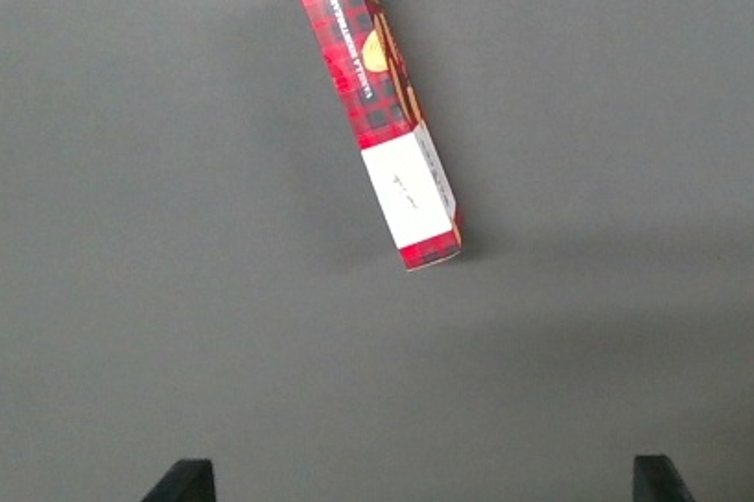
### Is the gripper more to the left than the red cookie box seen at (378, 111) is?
no

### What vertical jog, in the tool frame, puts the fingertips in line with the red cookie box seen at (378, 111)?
7.8 centimetres up

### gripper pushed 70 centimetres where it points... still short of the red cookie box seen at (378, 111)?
no

